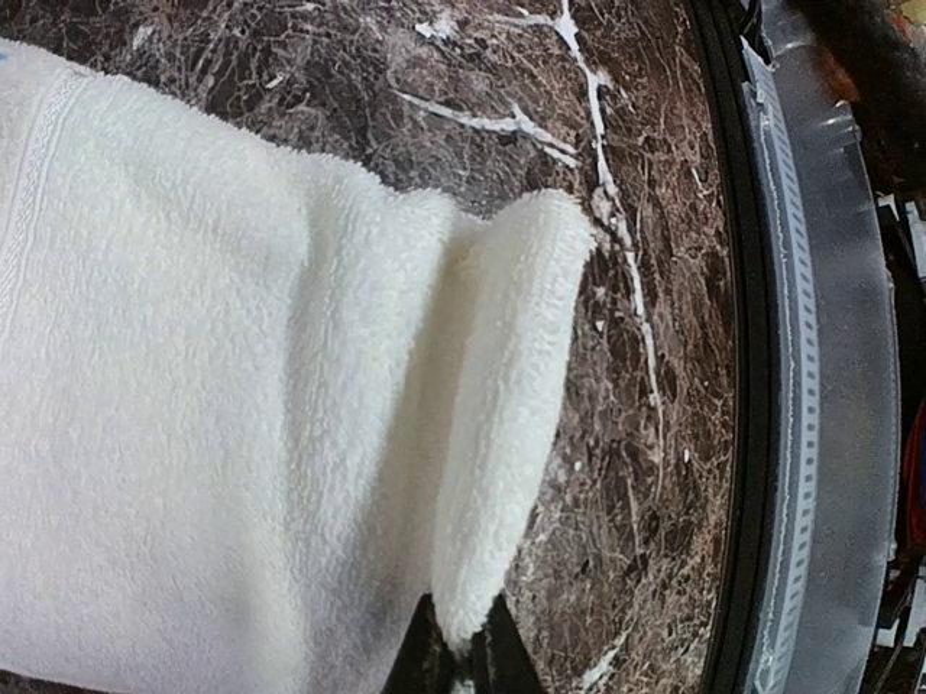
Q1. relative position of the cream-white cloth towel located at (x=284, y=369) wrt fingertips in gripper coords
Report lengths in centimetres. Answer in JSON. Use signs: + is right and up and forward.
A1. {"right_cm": -3.8, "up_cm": 4.2, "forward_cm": 2.8}

